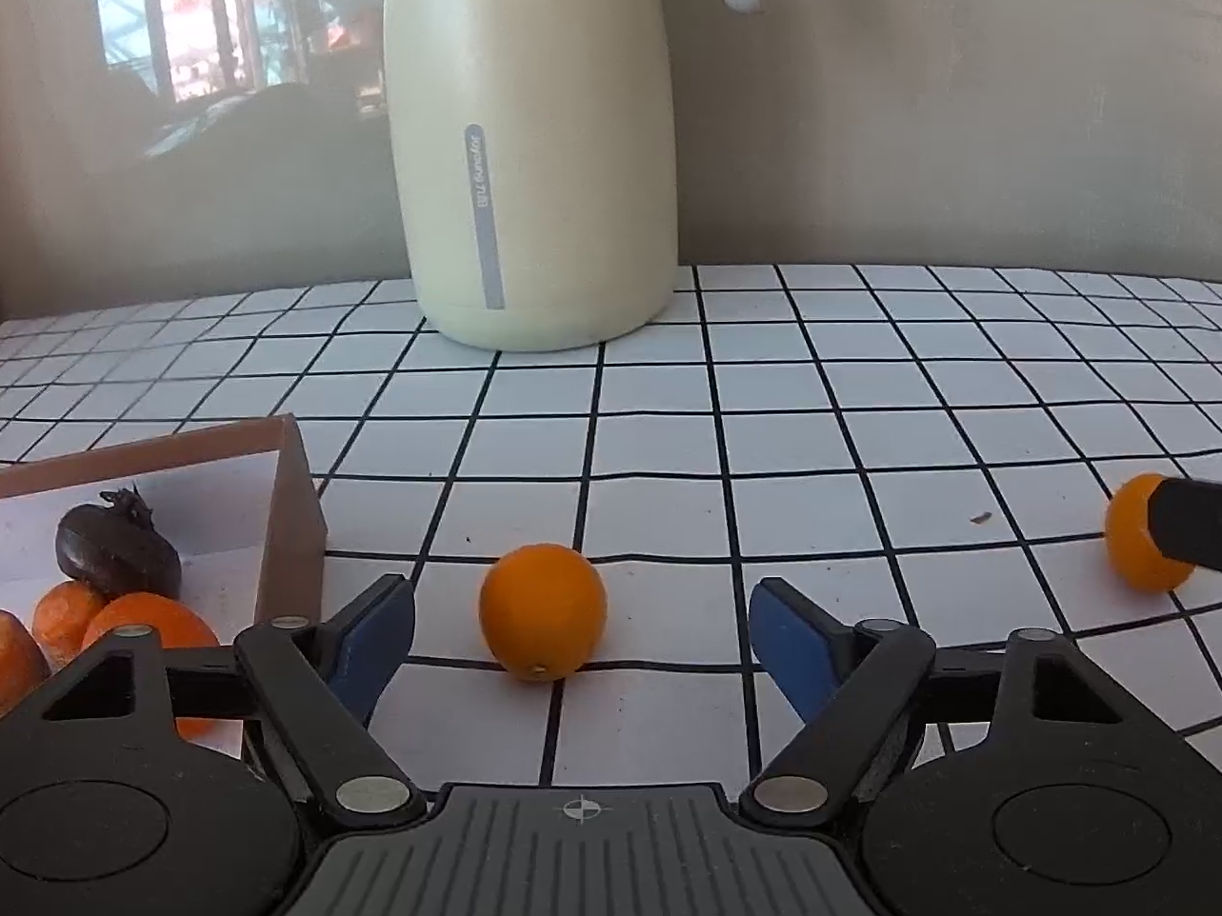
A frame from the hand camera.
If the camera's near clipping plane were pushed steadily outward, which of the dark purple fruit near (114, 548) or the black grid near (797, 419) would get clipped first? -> The dark purple fruit
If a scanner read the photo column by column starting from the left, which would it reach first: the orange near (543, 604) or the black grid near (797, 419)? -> The orange
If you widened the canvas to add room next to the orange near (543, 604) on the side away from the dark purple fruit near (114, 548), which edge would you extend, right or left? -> Right
